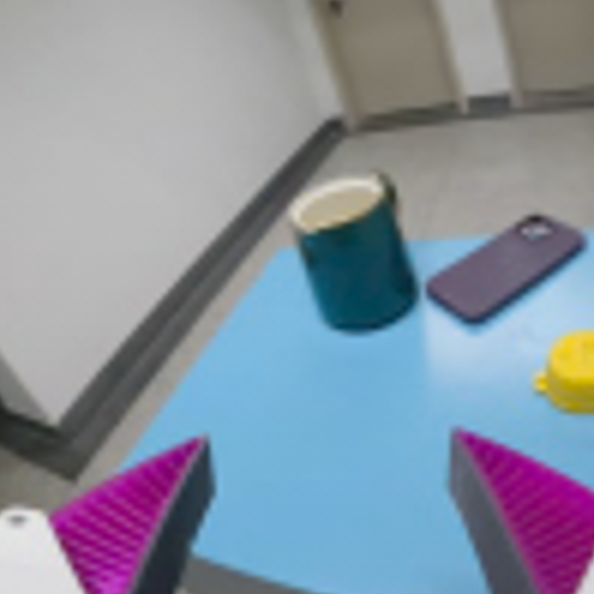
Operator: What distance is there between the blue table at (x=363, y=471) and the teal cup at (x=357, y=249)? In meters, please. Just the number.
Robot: 0.183
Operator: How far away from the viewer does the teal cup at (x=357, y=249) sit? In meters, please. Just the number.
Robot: 0.440
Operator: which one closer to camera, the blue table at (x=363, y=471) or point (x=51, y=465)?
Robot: blue table at (x=363, y=471)
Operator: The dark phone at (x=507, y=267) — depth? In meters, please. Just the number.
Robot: 0.477
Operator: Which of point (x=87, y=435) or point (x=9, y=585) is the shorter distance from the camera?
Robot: point (x=9, y=585)
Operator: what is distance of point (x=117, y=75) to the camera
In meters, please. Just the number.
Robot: 2.072
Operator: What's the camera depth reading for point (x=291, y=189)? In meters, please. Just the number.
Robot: 3.274
